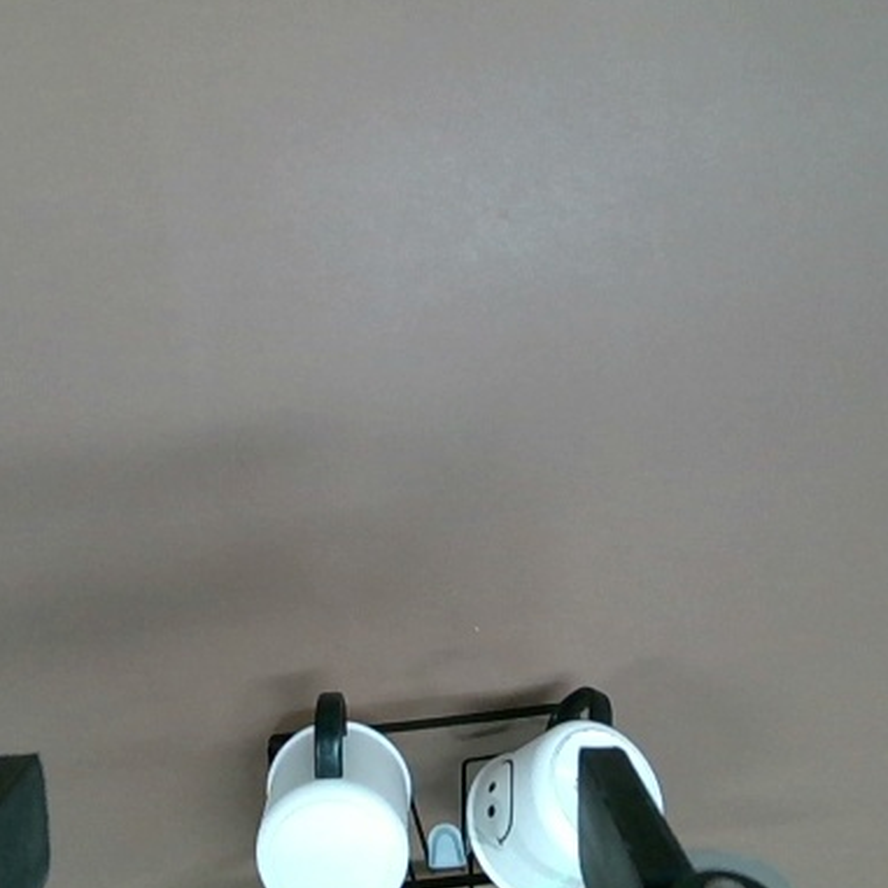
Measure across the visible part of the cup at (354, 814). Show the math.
Physical size ≈ 8.1 cm
Edge pixels: (266, 799), (406, 823)
Apparent size = sqrt((406 - 266)^2 + (823 - 799)^2) = 142 px
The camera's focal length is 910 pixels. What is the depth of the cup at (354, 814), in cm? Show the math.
Depth = focal length * physical size / apparent size = 910 * 8.1 / 142 = 51.9 cm
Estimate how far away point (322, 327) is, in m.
0.607
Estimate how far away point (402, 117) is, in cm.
58.5
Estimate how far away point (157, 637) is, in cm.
64.2
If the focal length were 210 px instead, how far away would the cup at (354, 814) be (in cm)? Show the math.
Depth = focal length * physical size / apparent size = 210 * 8.1 / 142 = 12.0 cm
